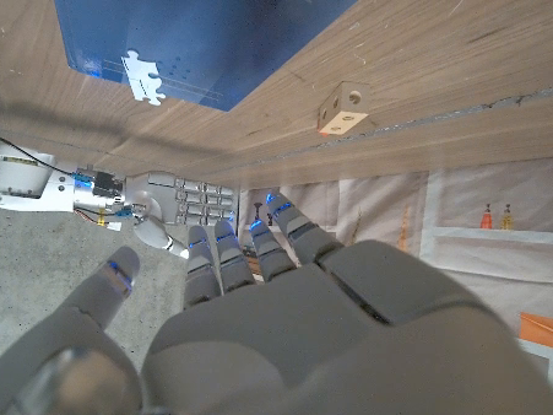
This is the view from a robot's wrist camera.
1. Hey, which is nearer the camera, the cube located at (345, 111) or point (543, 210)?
the cube located at (345, 111)
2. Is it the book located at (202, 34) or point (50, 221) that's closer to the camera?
the book located at (202, 34)
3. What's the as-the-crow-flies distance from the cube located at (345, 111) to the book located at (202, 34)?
approx. 15.8 centimetres
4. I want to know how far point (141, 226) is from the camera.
approx. 42.4 centimetres
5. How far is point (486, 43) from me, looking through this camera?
approx. 24.6 centimetres
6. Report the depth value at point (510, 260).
approx. 51.7 centimetres
